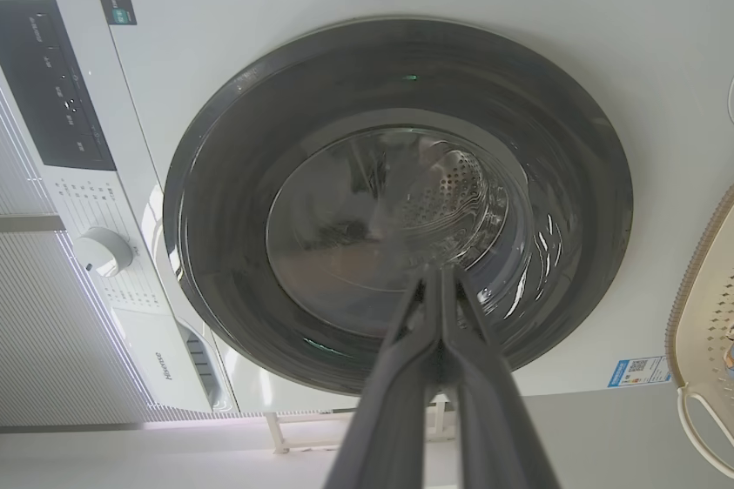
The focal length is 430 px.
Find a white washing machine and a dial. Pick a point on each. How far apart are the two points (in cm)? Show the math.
White washing machine: at (656, 6), depth ≈ 38.0 cm
Dial: at (102, 251), depth ≈ 45.6 cm
Gap across the image ≈ 59.6 cm
Depth gap = 45.6 - 38.0 = 7.6 cm
Total distance = sqrt(gap across the image^2 + depth gap^2) = sqrt(59.6^2 + 7.6^2) = 60.1 cm
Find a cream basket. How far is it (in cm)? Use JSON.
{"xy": [709, 312], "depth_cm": 50.7}
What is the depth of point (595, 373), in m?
0.66
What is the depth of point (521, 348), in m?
0.56
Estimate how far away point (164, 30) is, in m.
0.36
